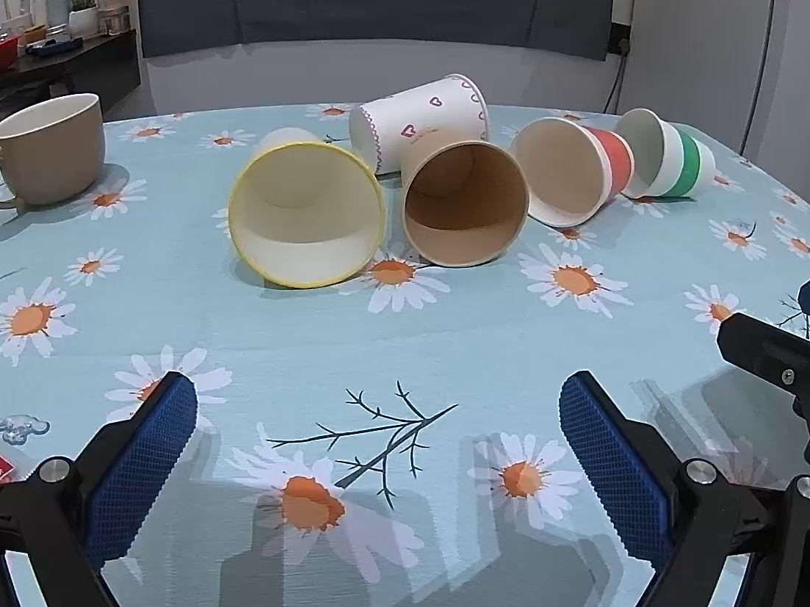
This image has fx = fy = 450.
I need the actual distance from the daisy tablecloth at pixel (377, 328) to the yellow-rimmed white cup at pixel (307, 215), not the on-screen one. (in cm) 7.4 cm
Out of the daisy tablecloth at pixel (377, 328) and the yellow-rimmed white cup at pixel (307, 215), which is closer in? The daisy tablecloth
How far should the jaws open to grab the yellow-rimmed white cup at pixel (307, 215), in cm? 7.6 cm
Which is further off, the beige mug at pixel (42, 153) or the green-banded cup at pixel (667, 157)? The green-banded cup
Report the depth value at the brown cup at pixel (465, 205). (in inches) 11.2 in
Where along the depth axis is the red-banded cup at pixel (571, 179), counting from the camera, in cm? 27.6 cm
